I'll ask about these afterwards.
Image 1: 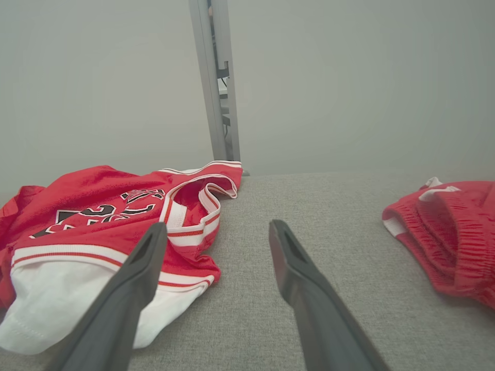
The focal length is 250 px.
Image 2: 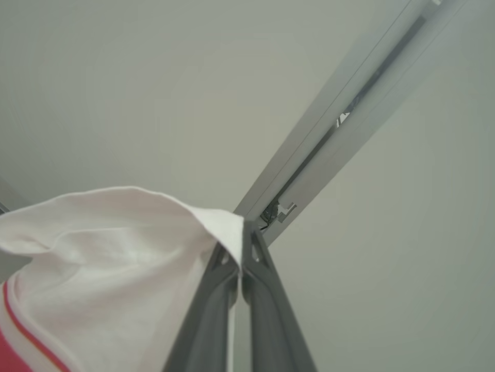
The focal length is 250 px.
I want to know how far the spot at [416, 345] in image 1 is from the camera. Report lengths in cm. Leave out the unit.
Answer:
16.3
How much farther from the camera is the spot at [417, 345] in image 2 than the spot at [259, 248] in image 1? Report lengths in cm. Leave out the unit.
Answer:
12.0
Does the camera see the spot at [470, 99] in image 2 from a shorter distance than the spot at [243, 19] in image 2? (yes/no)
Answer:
Yes
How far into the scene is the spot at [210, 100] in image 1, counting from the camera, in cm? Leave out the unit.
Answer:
58.3
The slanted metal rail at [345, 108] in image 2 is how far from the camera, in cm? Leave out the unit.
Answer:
32.3
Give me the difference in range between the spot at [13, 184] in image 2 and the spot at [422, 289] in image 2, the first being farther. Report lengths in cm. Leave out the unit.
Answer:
14.4
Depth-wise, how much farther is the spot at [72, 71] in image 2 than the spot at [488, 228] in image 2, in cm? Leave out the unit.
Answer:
8.5
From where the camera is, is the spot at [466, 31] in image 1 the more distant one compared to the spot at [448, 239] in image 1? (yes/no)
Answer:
Yes
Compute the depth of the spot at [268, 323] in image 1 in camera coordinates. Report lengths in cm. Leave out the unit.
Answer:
17.7
